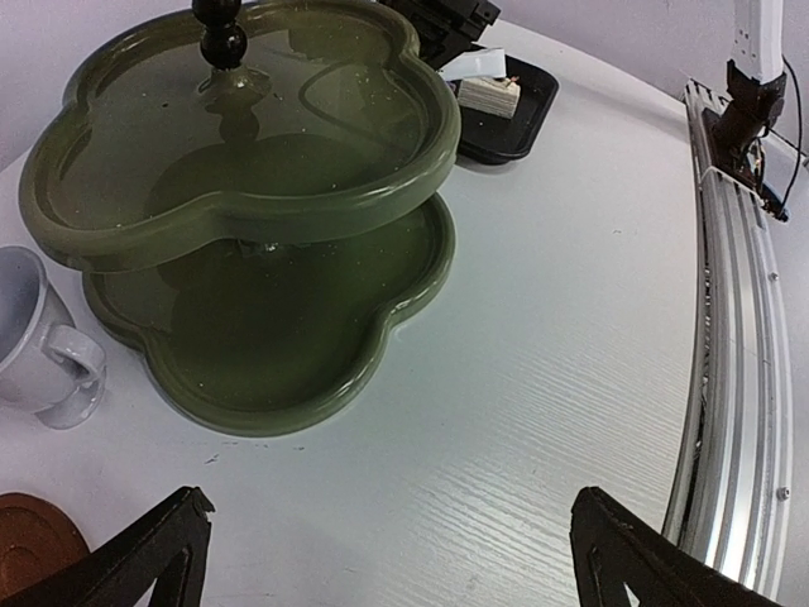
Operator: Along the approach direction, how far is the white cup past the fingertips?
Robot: The remaining forward travel before the fingers are even with the white cup is 79 millimeters.
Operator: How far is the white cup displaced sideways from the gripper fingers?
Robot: In the left-right direction, the white cup is displaced from the claw by 177 millimeters to the left.
